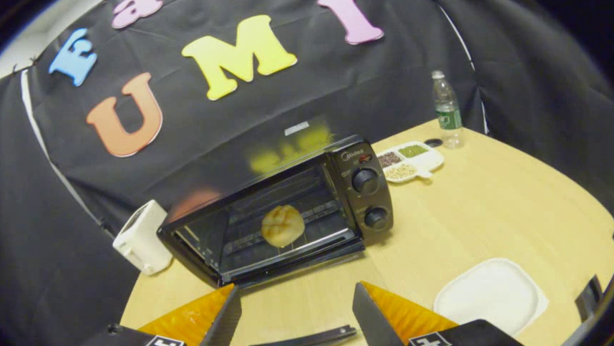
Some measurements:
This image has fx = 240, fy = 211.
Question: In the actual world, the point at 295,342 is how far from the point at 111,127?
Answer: Approximately 91.1 cm

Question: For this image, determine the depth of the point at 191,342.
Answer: Approximately 6.2 cm

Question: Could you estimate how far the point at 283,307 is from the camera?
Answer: Approximately 28.8 cm

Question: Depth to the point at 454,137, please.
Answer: Approximately 46.6 cm

